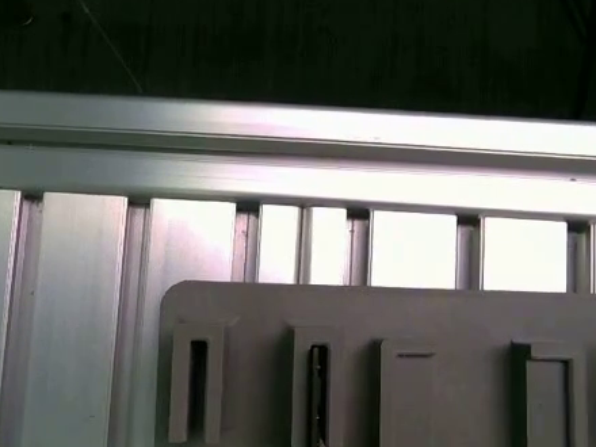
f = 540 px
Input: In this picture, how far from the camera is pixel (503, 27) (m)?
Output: 1.102
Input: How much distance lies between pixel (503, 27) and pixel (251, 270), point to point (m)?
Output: 1.075
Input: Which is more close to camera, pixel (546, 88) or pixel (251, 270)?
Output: pixel (251, 270)
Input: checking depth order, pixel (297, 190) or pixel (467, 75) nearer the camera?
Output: pixel (297, 190)
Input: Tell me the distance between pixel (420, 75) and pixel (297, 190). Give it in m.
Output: 0.946
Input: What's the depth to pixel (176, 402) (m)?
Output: 0.157
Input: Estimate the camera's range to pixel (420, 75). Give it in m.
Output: 1.071
